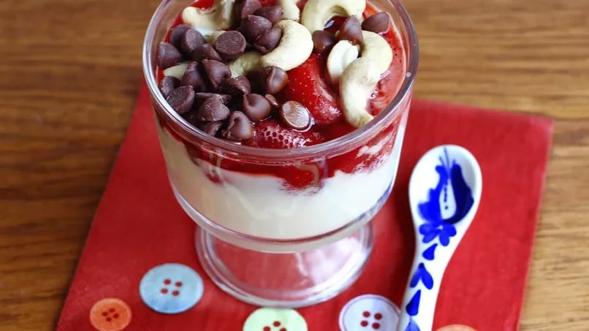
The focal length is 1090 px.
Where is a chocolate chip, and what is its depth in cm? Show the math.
Location: (210, 94)
Edge pixels: (194, 95), (230, 98)
Size in pixels = sqrt((230 - 194)^2 + (98 - 95)^2) = 36 px
True size ≈ 1.1 cm
Depth = focal length * true size / size in pixels = 1090 * 1.1 / 36 = 33.3 cm
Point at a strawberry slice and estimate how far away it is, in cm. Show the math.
Location: (281, 137)
Edge pixels: (245, 142), (324, 139)
Size in pixels = sqrt((324 - 245)^2 + (142 - 139)^2) = 79 px
True size ≈ 2.4 cm
Depth = focal length * true size / size in pixels = 1090 * 2.4 / 79 = 33.1 cm
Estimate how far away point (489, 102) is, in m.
0.46
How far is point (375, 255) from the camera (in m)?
0.41
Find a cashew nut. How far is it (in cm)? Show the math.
Location: (364, 78)
Edge pixels: (348, 122), (378, 35)
Size in pixels = sqrt((378 - 348)^2 + (122 - 35)^2) = 92 px
True size ≈ 2.8 cm
Depth = focal length * true size / size in pixels = 1090 * 2.8 / 92 = 33.2 cm
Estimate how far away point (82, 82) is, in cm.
46.4
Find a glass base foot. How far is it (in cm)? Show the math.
Location: (284, 269)
Edge pixels: (205, 270), (363, 267)
Size in pixels = sqrt((363 - 205)^2 + (270 - 267)^2) = 158 px
True size ≈ 5.9 cm
Depth = focal length * true size / size in pixels = 1090 * 5.9 / 158 = 40.7 cm
